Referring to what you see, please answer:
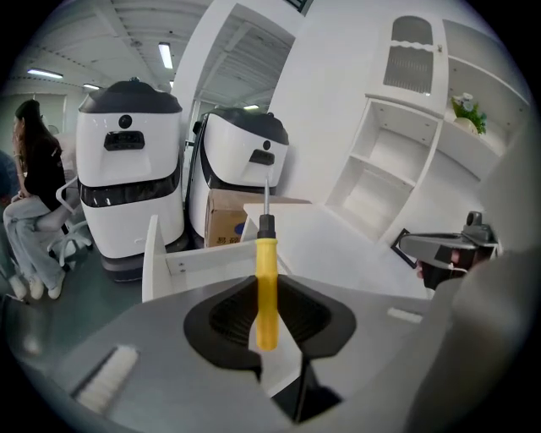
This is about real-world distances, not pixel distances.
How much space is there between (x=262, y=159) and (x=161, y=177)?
0.537 meters

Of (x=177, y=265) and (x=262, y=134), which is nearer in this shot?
(x=177, y=265)

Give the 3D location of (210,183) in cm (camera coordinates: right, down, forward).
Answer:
(-31.2, -17.2, 65.5)

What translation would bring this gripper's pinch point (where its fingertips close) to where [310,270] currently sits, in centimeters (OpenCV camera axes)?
(6.9, 4.8, 10.3)

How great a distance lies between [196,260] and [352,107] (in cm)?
108.5

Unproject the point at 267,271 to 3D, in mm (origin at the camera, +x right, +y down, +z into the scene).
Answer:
(0, 48, 103)

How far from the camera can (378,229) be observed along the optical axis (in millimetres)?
509

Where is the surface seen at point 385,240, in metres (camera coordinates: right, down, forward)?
(0.401, 0.089, 0.337)

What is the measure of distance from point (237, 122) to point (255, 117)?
101 millimetres

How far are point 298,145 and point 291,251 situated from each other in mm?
941

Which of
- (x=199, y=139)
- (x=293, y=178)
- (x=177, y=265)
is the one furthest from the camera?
(x=293, y=178)

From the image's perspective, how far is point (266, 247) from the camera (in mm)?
108

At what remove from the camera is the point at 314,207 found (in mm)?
487

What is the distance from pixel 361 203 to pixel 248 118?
0.728m

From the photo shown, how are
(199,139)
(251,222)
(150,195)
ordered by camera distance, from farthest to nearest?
(199,139) > (150,195) > (251,222)

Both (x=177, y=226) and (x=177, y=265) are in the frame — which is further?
(x=177, y=226)

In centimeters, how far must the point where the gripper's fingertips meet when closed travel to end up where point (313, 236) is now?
22.5

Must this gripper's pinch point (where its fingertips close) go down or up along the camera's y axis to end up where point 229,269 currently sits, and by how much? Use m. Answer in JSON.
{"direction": "down", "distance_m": 0.121}

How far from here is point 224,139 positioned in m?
0.566

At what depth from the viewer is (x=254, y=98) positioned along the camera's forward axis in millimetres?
3572

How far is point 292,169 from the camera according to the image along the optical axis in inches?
38.61

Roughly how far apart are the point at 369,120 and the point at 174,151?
0.885 meters

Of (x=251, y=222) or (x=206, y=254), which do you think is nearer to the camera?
(x=206, y=254)

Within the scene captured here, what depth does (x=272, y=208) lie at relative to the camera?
14.45 inches

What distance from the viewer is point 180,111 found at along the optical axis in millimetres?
441

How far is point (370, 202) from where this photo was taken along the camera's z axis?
1.800 ft

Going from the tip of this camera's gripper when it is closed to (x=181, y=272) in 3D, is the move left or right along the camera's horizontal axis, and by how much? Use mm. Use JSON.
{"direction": "left", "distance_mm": 248}
